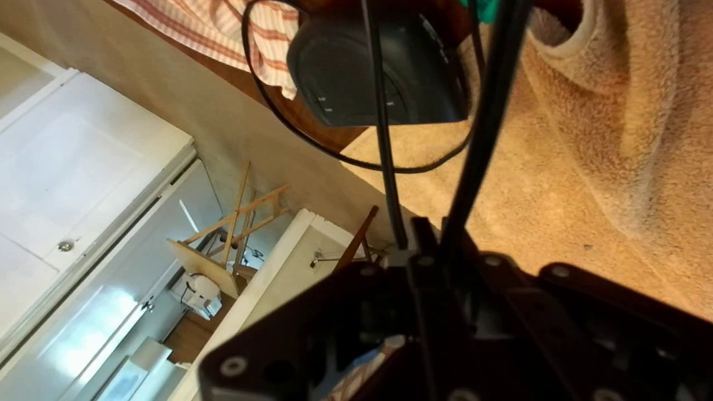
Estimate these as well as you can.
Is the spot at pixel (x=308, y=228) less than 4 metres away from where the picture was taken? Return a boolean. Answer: true
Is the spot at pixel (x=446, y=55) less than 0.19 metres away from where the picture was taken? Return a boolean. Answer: false
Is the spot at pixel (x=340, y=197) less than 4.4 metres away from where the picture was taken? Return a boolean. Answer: true
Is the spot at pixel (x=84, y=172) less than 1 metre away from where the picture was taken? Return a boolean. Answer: false
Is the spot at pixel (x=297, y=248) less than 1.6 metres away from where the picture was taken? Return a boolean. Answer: false
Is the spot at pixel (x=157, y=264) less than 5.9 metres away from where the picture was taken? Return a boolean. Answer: true
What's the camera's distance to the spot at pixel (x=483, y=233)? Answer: 0.42 metres or so.
